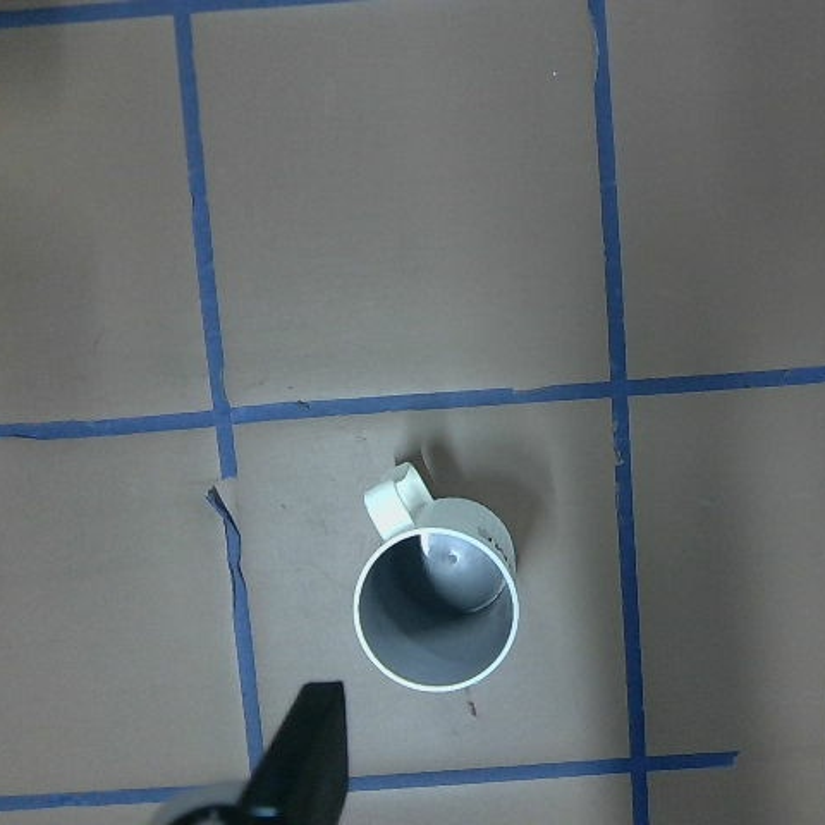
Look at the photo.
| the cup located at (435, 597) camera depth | 0.486 meters. |
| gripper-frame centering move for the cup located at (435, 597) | 0.066 meters to the left, then 0.088 meters down. |
